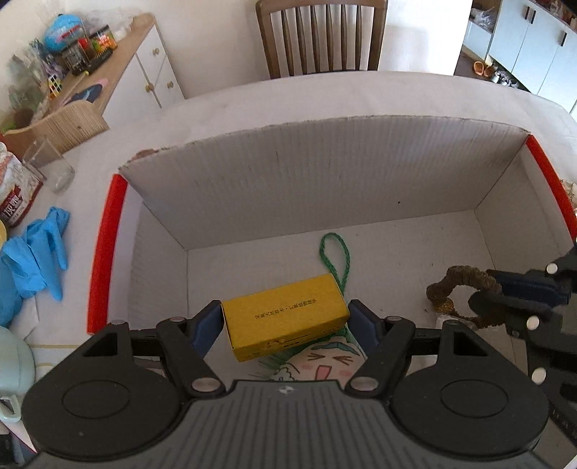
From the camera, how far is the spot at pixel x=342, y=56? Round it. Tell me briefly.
That's 0.82 metres.
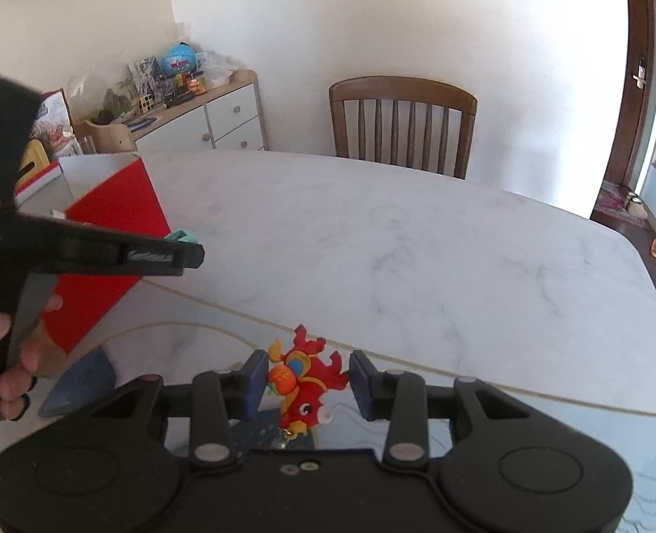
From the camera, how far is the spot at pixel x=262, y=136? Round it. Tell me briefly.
That's 1.20 metres.
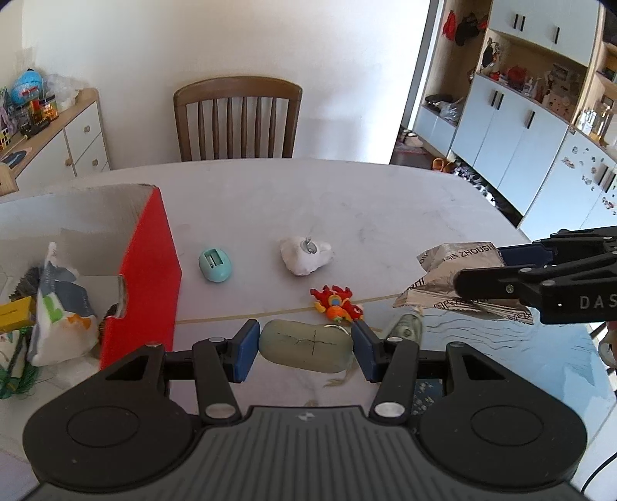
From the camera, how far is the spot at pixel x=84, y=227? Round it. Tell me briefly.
That's 0.22 metres.
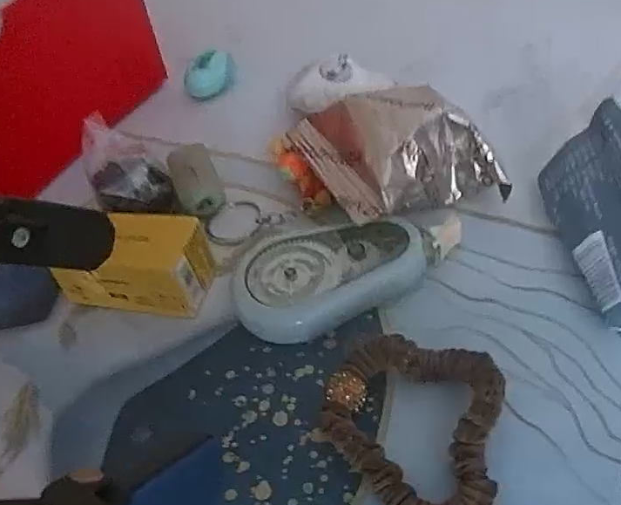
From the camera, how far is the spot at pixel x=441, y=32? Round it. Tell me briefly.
That's 0.41 metres.
